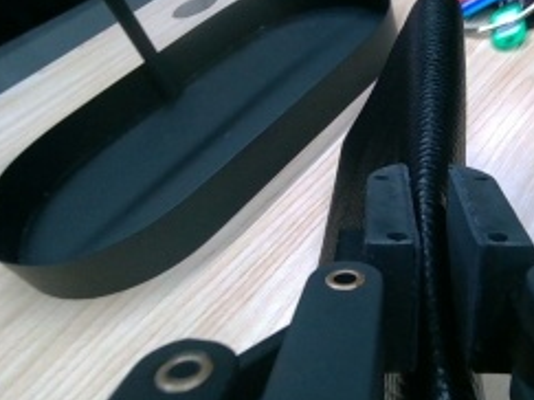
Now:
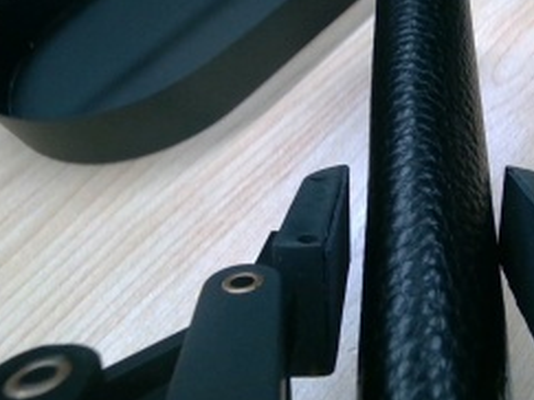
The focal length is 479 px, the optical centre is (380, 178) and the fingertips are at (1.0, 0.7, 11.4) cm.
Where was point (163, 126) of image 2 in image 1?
[149, 258]
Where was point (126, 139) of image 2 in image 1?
[116, 273]
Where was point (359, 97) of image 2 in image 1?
[317, 220]
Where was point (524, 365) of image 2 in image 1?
out of view
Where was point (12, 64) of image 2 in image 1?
[25, 215]
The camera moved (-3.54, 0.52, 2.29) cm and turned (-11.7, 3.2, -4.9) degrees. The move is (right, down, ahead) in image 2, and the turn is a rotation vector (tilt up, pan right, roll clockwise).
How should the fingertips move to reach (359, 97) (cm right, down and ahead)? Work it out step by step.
In image 1: (317, 220)
Lens distortion: small
Without the rotation = (317, 220) rotated by (11.7, -3.2, 4.9) degrees = (290, 115)
Disparity in x = 290 - 359 = -69 px
Pixels from centre = 290 - 380 = -90 px
Depth = (focal length * move right - pixels from centre * move ahead) / disparity = (479 * (-3.54) - (-90) * 2.29) / (-69) = (-1695.66 - (-206.1)) / (-69) = -1489.56 / (-69) = 21.6 cm
Right of the camera = (x - centre x) * depth / focal length = (359 - 380) * 21.6 / 479 = -0.9 cm
Down from the camera = (y - centre y) * depth / focal length = (97 - 178) * 21.6 / 479 = -3.7 cm
Offset = (right, down, depth) - fingertips = (-0.9, -3.7, 21.6) - (1.0, 0.7, 11.4) = (-1.9, -4.4, 10.2) cm
If I closed now, would that point be between the fingertips? no
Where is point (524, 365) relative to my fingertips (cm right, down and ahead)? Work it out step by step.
In image 1: out of view, so can't triangulate
Depth by eye: about 14.4 cm
Right of the camera = (x - centre x) * depth / focal length = (524 - 380) * 14.4 / 479 = 4.3 cm
Down from the camera = (y - centre y) * depth / focal length = (365 - 178) * 14.4 / 479 = 5.6 cm
Offset = (right, down, depth) - fingertips = (4.3, 5.6, 14.4) - (1.0, 0.7, 11.4) = (3.3, 4.9, 3.0) cm
If I closed now, would that point be between the fingertips? no
